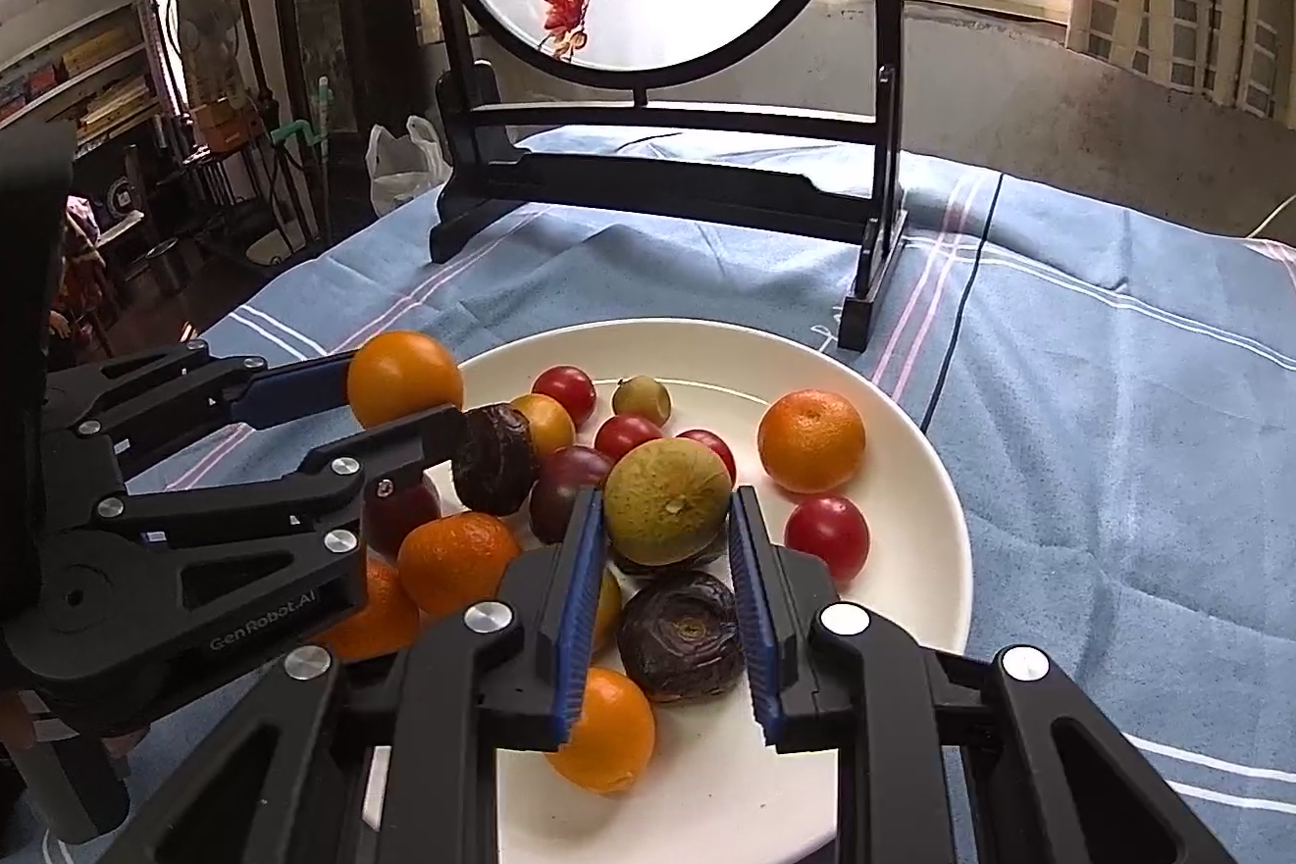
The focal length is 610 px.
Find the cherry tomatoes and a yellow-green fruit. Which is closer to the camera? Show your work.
Cherry tomatoes: pixel (825, 535), depth ≈ 19.3 cm
Yellow-green fruit: pixel (667, 503), depth ≈ 11.6 cm
Comparison: 11.6 < 19.3
Closer to the camera: yellow-green fruit
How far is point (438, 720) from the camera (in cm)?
5.6
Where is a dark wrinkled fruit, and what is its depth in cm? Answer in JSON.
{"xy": [679, 635], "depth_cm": 17.2}
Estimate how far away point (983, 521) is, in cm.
22.5
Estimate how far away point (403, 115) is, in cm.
140.9
